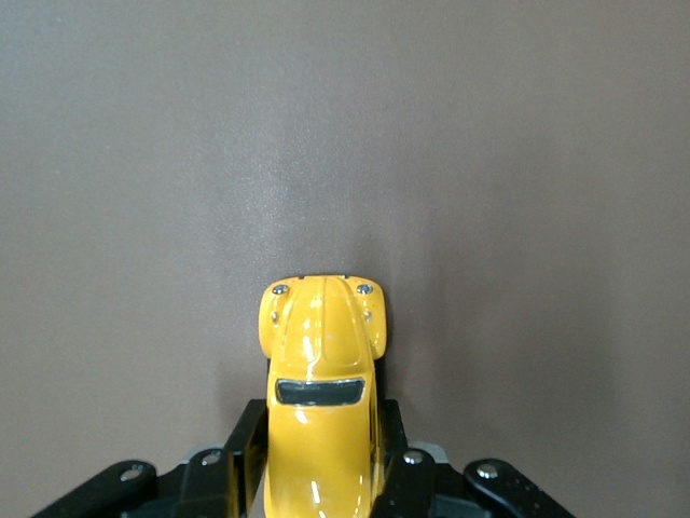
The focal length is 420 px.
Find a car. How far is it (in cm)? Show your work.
Pixel: (321, 323)
Endpoints: (266, 396), (377, 396)
Span in the image = 377 − 266 = 111 px
True span ≈ 3.8 cm
Depth = focal length × true span / span in the image = 420 × 3.8 / 111 = 14.4 cm
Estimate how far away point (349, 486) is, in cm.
13.4
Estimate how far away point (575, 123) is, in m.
0.158
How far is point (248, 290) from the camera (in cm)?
16.2
